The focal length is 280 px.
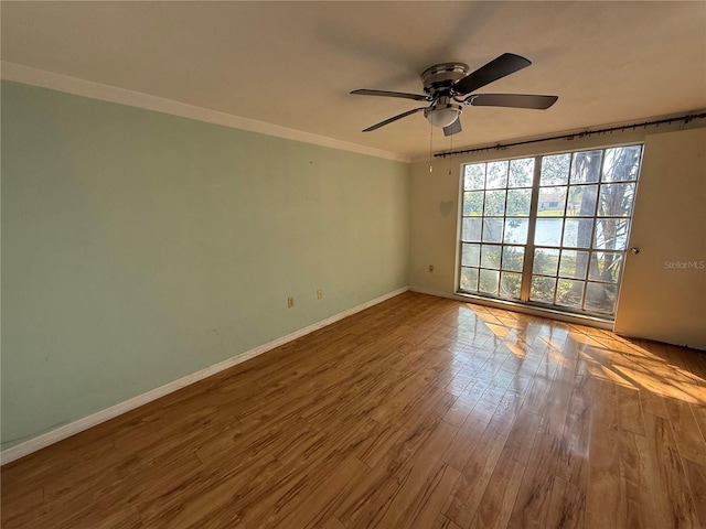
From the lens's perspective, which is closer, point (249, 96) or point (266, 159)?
point (249, 96)

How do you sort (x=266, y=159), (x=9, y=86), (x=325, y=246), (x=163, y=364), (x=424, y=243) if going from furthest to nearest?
(x=424, y=243) > (x=325, y=246) > (x=266, y=159) > (x=163, y=364) > (x=9, y=86)

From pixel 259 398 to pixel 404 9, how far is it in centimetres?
247

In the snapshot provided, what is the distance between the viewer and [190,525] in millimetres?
1294

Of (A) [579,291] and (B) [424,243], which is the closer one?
(A) [579,291]

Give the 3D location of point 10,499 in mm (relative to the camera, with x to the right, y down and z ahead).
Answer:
(-1714, 1178, 1423)

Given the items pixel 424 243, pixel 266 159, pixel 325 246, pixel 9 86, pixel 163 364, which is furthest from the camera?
pixel 424 243

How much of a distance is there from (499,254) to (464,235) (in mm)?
552

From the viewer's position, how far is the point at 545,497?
1385 mm

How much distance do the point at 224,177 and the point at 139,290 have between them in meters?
1.07

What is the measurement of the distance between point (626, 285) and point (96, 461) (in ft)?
15.2

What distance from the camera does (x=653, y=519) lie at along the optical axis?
4.22ft

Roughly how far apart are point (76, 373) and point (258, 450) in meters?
1.29

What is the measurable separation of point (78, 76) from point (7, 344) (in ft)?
5.22

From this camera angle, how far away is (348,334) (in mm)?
3217

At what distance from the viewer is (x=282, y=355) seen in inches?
109

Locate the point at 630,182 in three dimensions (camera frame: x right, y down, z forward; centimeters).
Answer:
(291, -86, 299)

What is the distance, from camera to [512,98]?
158cm

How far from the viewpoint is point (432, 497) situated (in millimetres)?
1395

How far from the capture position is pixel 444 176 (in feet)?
13.8

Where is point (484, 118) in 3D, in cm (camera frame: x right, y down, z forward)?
(120, -133, 259)

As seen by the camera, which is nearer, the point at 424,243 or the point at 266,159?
the point at 266,159

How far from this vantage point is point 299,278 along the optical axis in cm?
309
